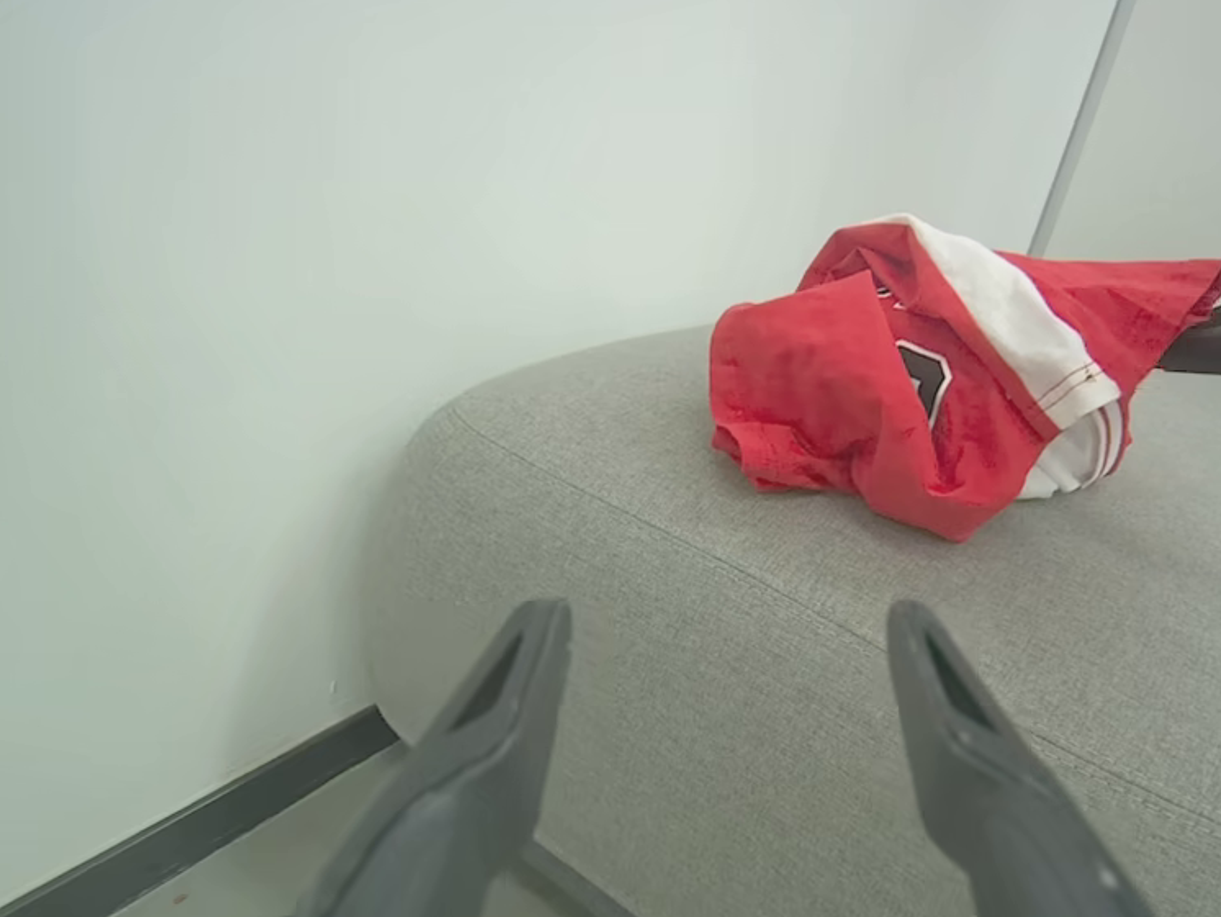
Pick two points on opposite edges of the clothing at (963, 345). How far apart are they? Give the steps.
Real size ≈ 13.6 cm
Opposite edges: (936, 532), (978, 244)
Size in pixels = sqrt((978 - 936)^2 + (532 - 244)^2) = 291 px
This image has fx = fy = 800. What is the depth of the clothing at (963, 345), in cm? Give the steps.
Distance = focal length * real size / size in pixels = 800 * 13.6 / 291 = 37.4 cm
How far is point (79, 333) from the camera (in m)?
0.34
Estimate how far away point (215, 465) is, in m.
0.42
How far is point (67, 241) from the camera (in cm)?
31.7
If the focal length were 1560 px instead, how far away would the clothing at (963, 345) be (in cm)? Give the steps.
Distance = focal length * real size / size in pixels = 1560 * 13.6 / 291 = 72.9 cm
